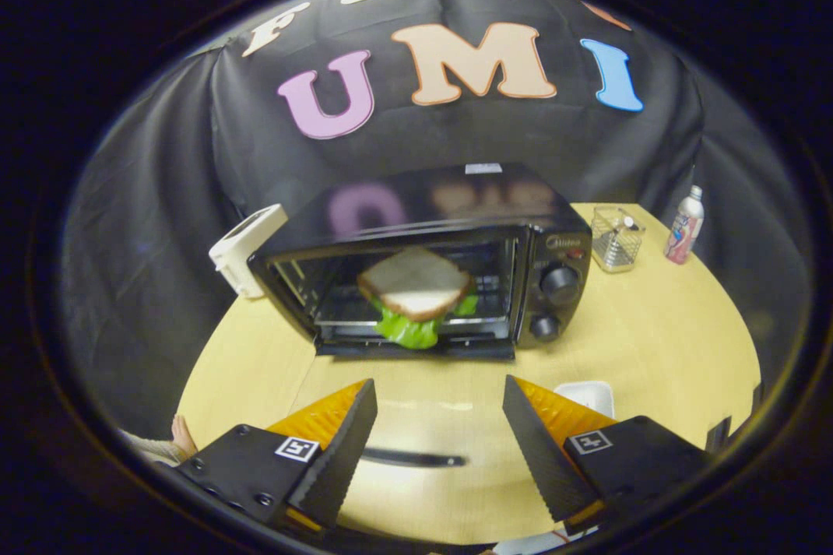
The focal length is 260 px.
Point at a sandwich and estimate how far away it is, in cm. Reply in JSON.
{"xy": [416, 294], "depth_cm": 26.9}
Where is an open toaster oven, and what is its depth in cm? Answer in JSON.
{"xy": [553, 252], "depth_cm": 19.3}
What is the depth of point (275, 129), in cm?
47.8
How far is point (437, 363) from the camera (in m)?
0.320
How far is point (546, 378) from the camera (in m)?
0.280
